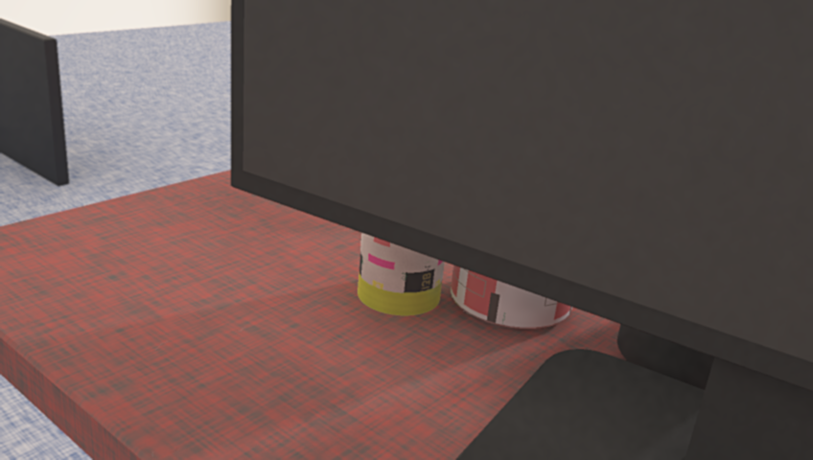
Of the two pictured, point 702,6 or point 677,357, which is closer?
point 702,6

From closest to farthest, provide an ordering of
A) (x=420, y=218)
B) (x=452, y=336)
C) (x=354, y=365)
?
(x=420, y=218)
(x=354, y=365)
(x=452, y=336)

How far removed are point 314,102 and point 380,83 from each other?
3.8 centimetres

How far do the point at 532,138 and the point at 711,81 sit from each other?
0.230 ft

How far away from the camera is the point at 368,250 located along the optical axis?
0.45 metres

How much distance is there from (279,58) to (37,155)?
259.1 centimetres

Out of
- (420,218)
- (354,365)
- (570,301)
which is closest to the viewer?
(570,301)

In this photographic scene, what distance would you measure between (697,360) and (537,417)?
100mm

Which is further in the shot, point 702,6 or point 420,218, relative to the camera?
point 420,218

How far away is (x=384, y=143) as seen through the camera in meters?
0.35

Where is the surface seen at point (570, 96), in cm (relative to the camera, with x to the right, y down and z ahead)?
(6.2, -5.0, 29.6)

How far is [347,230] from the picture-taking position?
560 mm

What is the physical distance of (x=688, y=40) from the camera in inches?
10.55

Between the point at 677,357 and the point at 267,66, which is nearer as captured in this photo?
the point at 267,66

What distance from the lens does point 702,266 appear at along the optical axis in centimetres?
28.9

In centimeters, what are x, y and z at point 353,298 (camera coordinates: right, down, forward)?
(-3.2, 4.1, 47.1)

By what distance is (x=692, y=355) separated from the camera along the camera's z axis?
1.327ft

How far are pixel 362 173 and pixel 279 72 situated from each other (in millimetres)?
63

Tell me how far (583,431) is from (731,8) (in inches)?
7.61

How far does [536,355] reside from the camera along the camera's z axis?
0.43 metres

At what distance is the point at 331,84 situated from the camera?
1.164ft

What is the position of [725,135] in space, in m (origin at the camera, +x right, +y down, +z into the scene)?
(0.109, -0.032, 0.271)

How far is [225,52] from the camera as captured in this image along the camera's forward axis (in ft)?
15.52
